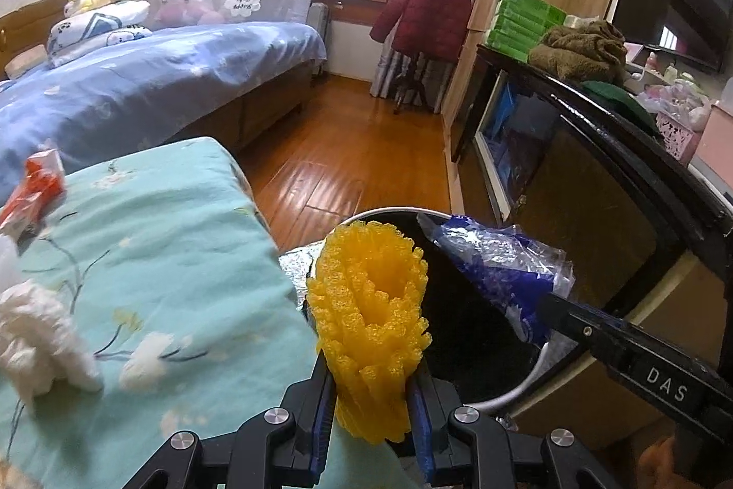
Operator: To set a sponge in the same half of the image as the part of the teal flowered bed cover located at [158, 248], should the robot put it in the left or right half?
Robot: Left
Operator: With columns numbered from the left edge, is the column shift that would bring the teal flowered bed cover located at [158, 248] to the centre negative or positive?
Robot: Positive
